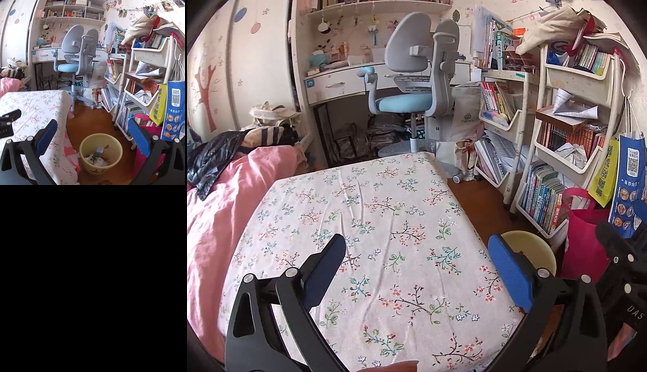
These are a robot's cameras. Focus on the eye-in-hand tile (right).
Distance of the bed at pixel (371, 217) from the lens?
0.317 m

does the white tabletop at pixel (378, 229) exceed 0.7 m in distance from the camera
no

How much farther into the scene does the surface at (303, 194) lie than the surface at (352, 256)?
0.137 m

